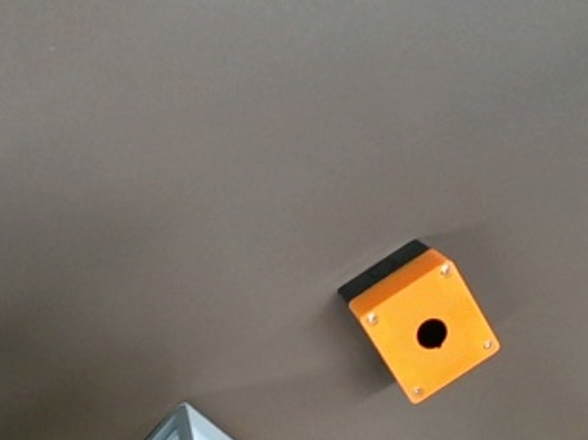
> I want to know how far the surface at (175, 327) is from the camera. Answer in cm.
Approx. 52.0cm.
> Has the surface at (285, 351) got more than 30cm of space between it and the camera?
Yes.
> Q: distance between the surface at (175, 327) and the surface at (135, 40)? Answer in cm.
Approx. 19.9cm.
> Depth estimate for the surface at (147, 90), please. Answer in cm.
Approx. 48.2cm.
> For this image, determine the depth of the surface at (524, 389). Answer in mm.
Approx. 582mm.
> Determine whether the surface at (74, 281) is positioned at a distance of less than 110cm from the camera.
Yes.
